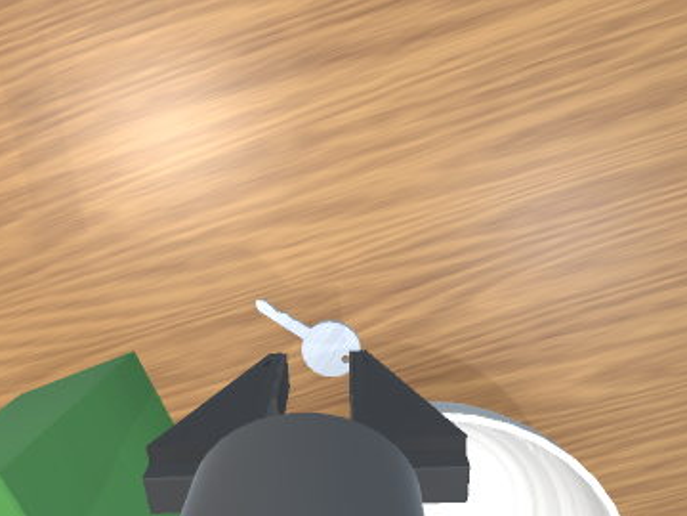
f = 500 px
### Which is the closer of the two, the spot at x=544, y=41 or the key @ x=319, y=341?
The spot at x=544, y=41

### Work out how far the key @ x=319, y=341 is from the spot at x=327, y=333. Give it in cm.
About 0.5 centimeters

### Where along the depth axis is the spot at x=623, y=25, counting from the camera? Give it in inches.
About 7.5 inches

